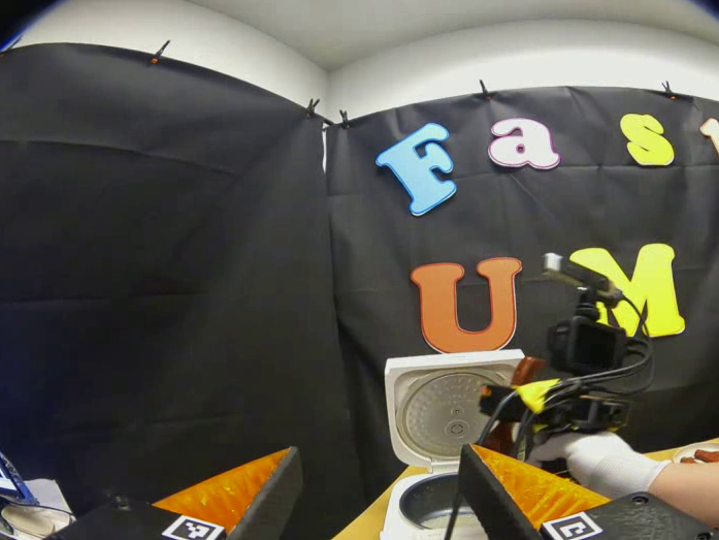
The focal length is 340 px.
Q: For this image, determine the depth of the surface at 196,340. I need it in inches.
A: around 25.5 inches
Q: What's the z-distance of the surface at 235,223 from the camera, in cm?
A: around 78.0 centimeters
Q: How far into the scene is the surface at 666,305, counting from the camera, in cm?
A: around 58.3 centimeters
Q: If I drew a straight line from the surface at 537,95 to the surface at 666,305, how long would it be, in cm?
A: around 83.8 centimeters
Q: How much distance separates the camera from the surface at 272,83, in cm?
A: around 140.5 centimeters
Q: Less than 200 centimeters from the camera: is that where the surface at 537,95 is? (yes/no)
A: yes
